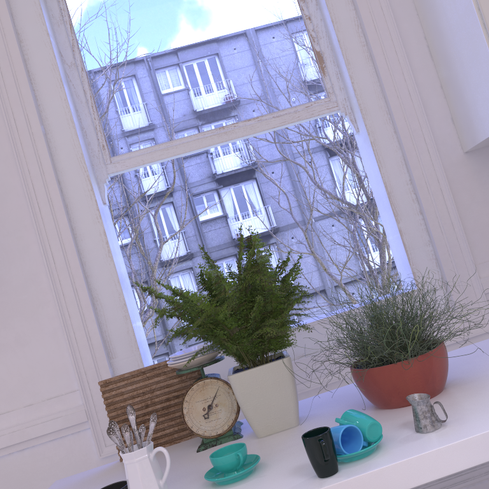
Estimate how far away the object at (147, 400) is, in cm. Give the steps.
Opposite edges: (98, 382), (194, 382)
Real size ≈ 28.0 cm
Apparent size = 194 - 98 = 96 px
Focal length ≈ 560 px
Distance = focal length × real size / apparent size = 560 × 28.0 / 96 = 163.3 cm
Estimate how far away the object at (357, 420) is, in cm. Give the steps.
Opposite edges: (344, 412), (380, 437)
Real size ≈ 8.6 cm
Apparent size = √((380 - 344)² + (437 - 412)²) = 44 px
Distance = focal length × real size / apparent size = 560 × 8.6 / 44 = 109.5 cm
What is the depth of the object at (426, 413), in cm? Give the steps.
Opposite edges: (418, 393), (429, 432)
Real size ≈ 8.1 cm
Apparent size = √((429 - 418)² + (432 - 393)²) = 41 px
Distance = focal length × real size / apparent size = 560 × 8.1 / 41 = 110.6 cm
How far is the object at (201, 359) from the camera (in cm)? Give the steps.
Opposite edges: (171, 367), (215, 351)
Real size ≈ 13.2 cm
Apparent size = √((215 - 171)² + (367 - 351)²) = 47 px
Distance = focal length × real size / apparent size = 560 × 13.2 / 47 = 157.3 cm
